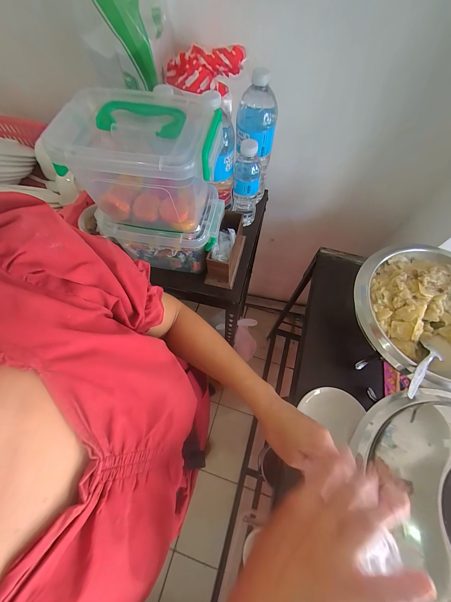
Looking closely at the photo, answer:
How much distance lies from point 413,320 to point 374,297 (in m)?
0.081

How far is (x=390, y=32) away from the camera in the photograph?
1.150 feet

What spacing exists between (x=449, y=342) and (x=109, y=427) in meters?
0.643

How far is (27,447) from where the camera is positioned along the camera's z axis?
0.452 ft

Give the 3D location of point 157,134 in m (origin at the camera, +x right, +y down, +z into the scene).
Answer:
(-0.093, -0.227, 0.312)

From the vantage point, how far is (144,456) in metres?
0.217

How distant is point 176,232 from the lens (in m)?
0.396

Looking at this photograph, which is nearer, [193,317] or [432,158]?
[193,317]

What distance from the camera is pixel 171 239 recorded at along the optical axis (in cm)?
39.8

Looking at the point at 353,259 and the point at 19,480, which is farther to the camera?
the point at 353,259

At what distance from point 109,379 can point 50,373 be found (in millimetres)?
42

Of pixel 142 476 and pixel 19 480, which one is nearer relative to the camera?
pixel 19 480

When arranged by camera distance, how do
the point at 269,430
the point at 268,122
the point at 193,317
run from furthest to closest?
the point at 268,122 > the point at 193,317 > the point at 269,430

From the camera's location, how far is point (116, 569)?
158 mm

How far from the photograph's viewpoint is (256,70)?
1.260 feet

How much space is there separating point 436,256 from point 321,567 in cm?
61.4

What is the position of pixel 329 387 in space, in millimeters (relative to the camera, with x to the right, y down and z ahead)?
(220, 182, 485)

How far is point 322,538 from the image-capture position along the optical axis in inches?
7.72

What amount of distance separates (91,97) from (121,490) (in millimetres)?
476

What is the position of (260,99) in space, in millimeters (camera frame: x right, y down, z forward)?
(67, -387, 439)

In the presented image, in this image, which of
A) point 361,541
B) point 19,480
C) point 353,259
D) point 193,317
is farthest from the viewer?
point 353,259

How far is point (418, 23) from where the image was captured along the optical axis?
35.5 centimetres

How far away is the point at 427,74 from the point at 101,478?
83.0 cm
